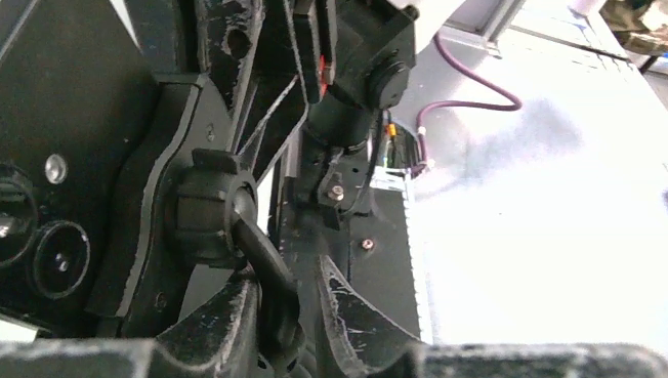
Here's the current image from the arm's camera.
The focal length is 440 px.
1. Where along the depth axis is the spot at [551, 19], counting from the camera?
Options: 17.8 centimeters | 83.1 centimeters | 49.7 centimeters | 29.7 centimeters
83.1 centimeters
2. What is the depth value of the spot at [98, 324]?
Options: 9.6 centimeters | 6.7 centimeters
9.6 centimeters
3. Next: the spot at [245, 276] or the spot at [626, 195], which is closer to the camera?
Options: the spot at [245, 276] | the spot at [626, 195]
the spot at [245, 276]
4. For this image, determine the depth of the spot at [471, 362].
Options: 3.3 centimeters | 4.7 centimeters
3.3 centimeters
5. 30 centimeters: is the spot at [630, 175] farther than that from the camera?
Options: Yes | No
Yes
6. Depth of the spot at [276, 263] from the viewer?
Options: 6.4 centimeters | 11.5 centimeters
11.5 centimeters
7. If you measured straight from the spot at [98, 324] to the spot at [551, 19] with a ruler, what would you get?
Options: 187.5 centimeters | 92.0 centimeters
92.0 centimeters
